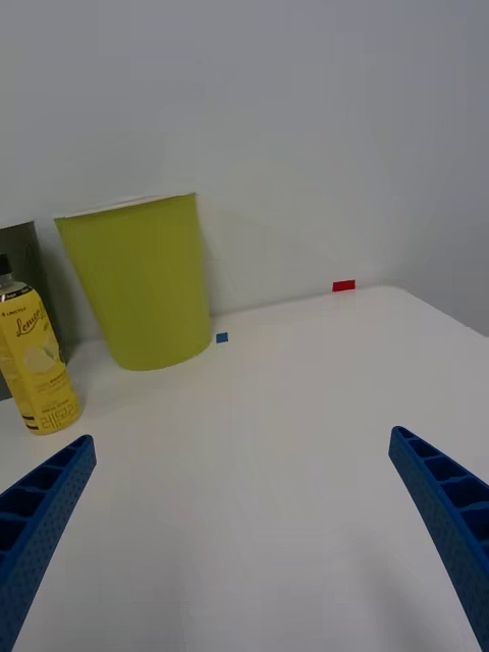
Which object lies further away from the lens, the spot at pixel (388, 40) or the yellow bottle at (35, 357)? The spot at pixel (388, 40), by depth.
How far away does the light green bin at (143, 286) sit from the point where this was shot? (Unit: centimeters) Roughly 52 centimeters from the viewpoint.
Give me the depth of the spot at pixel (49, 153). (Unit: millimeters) Roughly 598 millimeters.
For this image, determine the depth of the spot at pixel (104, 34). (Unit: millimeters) The spot at pixel (104, 34) sits about 545 millimeters away.
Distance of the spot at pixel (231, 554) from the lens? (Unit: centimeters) It's roughly 28 centimeters from the lens.
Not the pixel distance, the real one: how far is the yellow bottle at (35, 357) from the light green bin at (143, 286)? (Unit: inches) The distance is about 6 inches.
